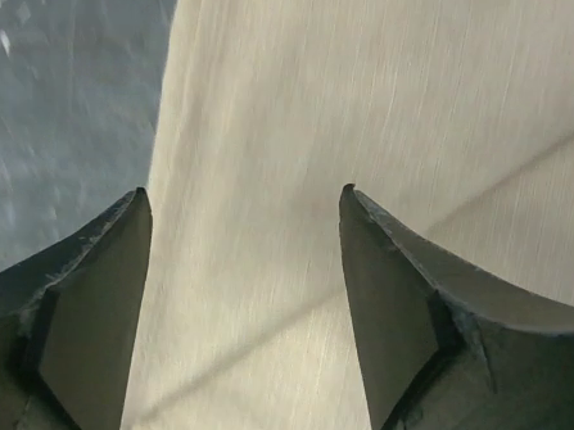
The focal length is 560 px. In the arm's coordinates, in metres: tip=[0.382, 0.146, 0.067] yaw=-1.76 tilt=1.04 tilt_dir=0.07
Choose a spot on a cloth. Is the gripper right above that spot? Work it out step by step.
Cloth: at (486, 37)
Spot straight below the gripper: (309, 199)
Gap right in the picture: about 0.061 m
Gap up in the picture: about 0.053 m
Picture right, in the arm's axes = (cos(yaw), sin(yaw)) = (cos(-1.76), sin(-1.76)) = (-0.188, -0.982)
Picture up, in the arm's axes = (-sin(yaw), cos(yaw)) = (0.982, -0.188)
Move = gap right * picture right + gap up * picture up = 0.061 * (-0.188, -0.982) + 0.053 * (0.982, -0.188) = (0.041, -0.070) m
Goal = tip + move = (0.382, 0.146) + (0.041, -0.070) = (0.423, 0.076) m
Distance to move = sqrt(0.041^2 + (-0.070)^2) = 0.081 m
Lined up (within 0.02 m)? 0.081 >= 0.02, so no
